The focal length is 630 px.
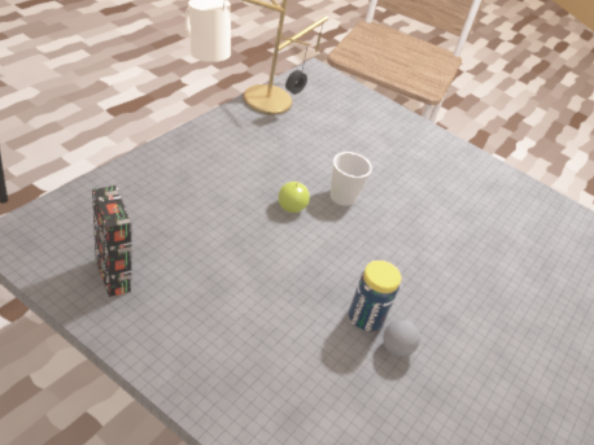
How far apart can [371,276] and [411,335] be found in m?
0.120

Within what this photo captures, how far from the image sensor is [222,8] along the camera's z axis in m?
1.305

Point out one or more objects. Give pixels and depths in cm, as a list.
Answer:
- ball [401,337]: 105.8 cm
- jar [374,296]: 105.9 cm
- box [112,240]: 99.8 cm
- cup [348,184]: 131.0 cm

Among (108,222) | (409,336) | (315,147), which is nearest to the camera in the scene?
(108,222)

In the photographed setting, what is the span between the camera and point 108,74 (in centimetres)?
272.5

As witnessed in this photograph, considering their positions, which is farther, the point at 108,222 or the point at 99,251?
the point at 99,251

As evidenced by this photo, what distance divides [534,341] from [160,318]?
68.6 cm

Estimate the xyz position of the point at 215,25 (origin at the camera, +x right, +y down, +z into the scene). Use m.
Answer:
(-0.168, -0.409, 1.312)

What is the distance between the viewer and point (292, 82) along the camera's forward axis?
4.809 feet

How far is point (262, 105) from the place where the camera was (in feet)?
5.108

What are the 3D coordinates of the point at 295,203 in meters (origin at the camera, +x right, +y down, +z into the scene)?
(-0.004, -0.039, 1.277)

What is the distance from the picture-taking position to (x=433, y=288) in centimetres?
123.1

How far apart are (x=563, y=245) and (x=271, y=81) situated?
2.589 ft

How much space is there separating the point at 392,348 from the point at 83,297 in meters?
0.523

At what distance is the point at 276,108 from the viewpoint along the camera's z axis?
1.560m

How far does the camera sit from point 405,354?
1069 mm

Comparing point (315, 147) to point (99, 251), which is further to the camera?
point (315, 147)

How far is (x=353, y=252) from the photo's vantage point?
1.265 m
